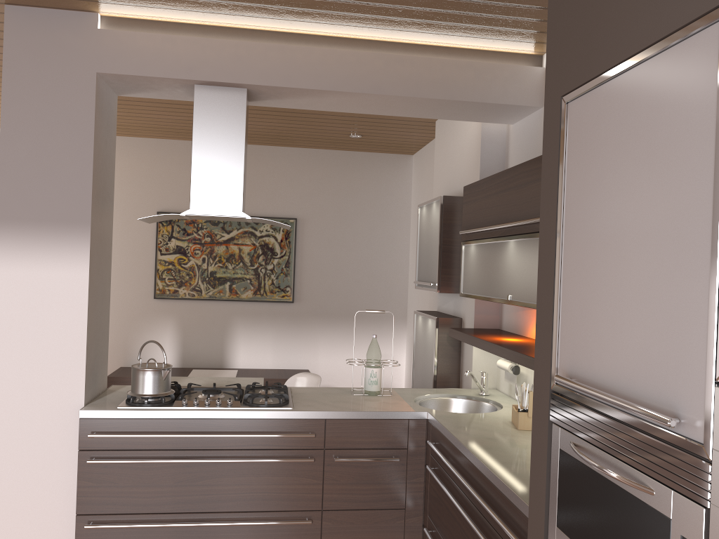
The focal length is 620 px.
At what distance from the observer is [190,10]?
2.77 m

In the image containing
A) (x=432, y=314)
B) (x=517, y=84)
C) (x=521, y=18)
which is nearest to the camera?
(x=521, y=18)

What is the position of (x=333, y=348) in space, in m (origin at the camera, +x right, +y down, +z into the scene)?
(-0.25, 0.76, 5.95)

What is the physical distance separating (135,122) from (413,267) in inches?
108

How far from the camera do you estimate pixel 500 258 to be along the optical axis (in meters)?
2.81

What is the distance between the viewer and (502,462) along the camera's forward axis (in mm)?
2230

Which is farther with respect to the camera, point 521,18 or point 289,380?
point 289,380

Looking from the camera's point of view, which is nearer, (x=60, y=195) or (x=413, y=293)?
(x=60, y=195)

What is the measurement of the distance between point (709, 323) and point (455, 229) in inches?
110

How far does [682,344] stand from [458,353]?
2746 millimetres

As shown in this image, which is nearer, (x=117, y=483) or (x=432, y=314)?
(x=117, y=483)

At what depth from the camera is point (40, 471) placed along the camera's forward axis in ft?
9.25

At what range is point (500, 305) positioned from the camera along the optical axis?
143 inches

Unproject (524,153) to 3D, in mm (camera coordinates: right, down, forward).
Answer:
(889, -627, 3361)

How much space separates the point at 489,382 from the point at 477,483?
142 centimetres

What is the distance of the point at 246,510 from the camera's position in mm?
2872

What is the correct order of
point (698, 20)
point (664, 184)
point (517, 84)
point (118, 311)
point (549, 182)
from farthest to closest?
point (118, 311) > point (517, 84) > point (549, 182) > point (664, 184) > point (698, 20)

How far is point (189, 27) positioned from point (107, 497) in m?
2.18

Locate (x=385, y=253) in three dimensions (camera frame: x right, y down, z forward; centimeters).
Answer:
(25, -16, 602)

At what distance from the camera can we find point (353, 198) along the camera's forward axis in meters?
5.97

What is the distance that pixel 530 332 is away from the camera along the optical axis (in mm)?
3196

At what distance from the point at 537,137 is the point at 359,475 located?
1.91 m

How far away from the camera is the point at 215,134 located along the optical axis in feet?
9.81
